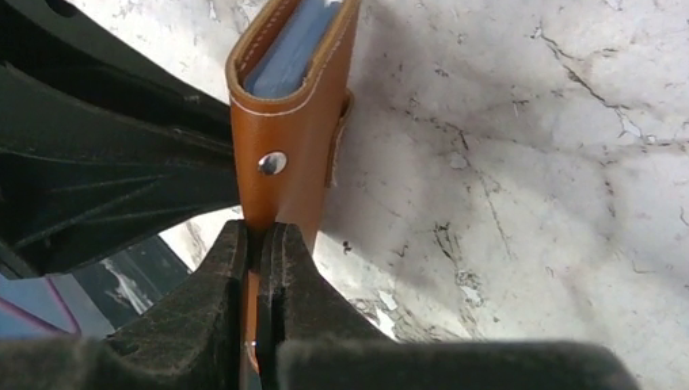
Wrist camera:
Estimate the distance from the camera to the pale blue-grey credit card at 290,48. [centimetres]
13.9 centimeters
What's the camera depth reading for the card holder at 288,150 (centimetres)?
13.0 centimeters
What is the distance between point 156,192 and the card holder at 288,150, measured point to point (centimetres)?
5.9 centimeters
How far is point 602,260 to the pale blue-grey credit card at 290,48 (centimetres)?
10.0 centimeters
What is the true 3D distance from point 133,347 to point 193,195 (centimetres)?
10.8 centimeters
Which of these is closer to the viewer: point 338,88 or point 133,347?
Point 133,347
Point 193,195 is how far from the camera (centimetres)?
17.7 centimeters
For point 360,92 and point 602,260, how much farther from the camera is the first (centimetres)?
3.7 centimeters
